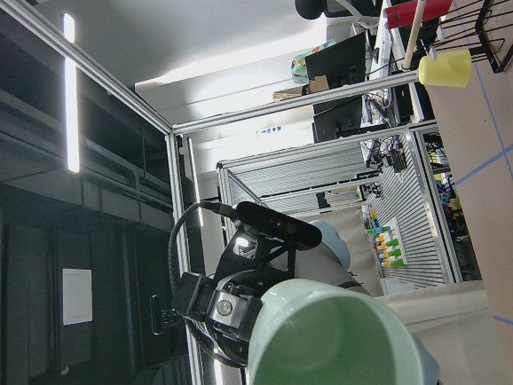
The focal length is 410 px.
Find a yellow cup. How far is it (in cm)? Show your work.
Pixel: (451, 69)
Endpoints: (445, 52), (445, 85)
Size in pixels = 85 - 52 = 33 px
Actual size ~ 6.4 cm
Distance from the camera = focal length * actual size / size in pixels = 410 * 6.4 / 33 = 79.5 cm
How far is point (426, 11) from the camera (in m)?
1.189
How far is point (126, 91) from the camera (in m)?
1.292
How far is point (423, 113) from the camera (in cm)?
191.0
